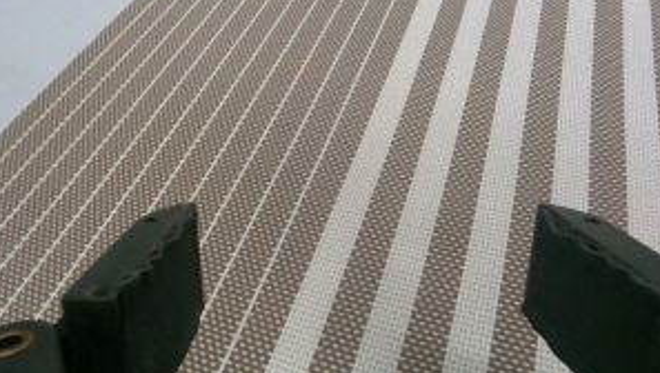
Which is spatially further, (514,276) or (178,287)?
(514,276)

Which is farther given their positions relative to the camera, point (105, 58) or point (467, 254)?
point (105, 58)

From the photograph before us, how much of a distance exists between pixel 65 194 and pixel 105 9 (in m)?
0.133

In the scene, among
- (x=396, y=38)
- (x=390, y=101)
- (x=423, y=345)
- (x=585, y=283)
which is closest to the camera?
(x=585, y=283)

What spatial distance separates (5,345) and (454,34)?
0.207m

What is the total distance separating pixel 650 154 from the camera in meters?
0.168

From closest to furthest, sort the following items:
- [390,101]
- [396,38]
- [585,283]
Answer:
[585,283]
[390,101]
[396,38]

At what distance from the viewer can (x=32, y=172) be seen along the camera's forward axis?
7.39 inches

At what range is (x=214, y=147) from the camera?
0.187 metres

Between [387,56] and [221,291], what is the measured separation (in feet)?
0.414

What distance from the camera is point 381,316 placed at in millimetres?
138

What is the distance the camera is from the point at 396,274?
146 millimetres

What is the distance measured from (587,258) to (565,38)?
0.165 metres

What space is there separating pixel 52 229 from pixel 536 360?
16.2 cm

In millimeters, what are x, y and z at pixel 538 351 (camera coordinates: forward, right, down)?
(128, 56, 44)

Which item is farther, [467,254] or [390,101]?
[390,101]

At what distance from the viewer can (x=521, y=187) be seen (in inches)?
6.43

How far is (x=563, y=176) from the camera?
164mm

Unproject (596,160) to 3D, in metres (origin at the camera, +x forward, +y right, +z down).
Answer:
(0.168, 0.092, -0.009)

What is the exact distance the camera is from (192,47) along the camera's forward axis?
23.2 centimetres

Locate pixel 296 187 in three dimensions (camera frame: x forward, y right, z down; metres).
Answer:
(0.171, -0.012, 0.000)

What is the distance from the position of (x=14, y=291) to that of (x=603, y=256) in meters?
0.166

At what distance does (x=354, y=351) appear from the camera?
13.2cm
